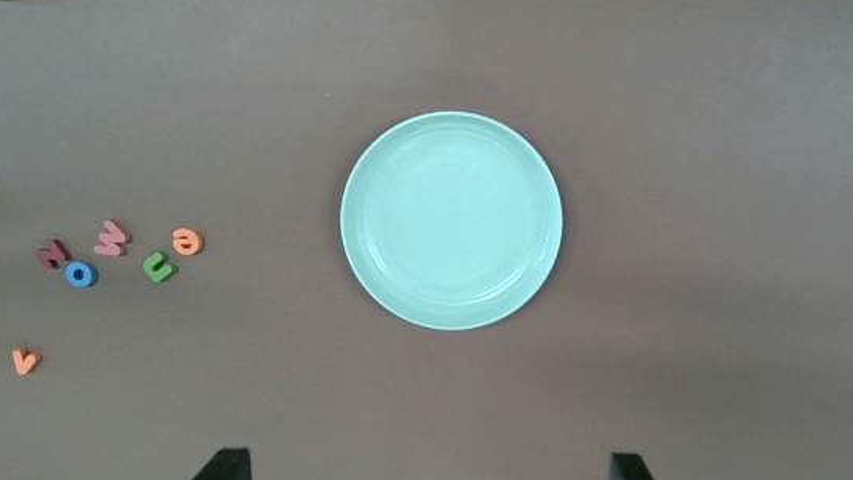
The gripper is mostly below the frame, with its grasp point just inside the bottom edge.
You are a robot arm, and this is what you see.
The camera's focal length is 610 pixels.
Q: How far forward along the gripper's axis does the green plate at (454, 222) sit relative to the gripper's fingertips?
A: 409 millimetres.
